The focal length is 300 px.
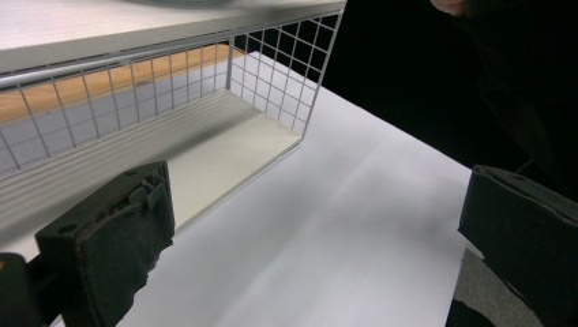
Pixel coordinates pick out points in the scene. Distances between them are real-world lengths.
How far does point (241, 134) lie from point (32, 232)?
0.239m

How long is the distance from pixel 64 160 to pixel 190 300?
199 mm

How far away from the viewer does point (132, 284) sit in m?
0.069

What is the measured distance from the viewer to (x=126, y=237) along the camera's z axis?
0.066 m

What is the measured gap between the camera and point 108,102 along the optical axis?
402mm

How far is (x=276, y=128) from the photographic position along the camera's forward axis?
0.430 metres

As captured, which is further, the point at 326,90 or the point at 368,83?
the point at 368,83

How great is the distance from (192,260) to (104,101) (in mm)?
271

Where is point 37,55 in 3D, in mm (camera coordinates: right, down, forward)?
(-102, -44, 120)

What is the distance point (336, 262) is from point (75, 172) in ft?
0.923

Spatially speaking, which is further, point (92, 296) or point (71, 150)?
point (71, 150)

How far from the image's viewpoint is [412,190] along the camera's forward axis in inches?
16.58

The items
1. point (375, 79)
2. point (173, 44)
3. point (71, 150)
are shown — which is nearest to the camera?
point (173, 44)

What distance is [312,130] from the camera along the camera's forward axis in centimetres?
47.4

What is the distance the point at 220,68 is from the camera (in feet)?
1.789

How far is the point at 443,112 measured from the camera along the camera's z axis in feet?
2.367

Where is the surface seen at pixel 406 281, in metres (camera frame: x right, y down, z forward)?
(0.124, 0.124, 0.310)
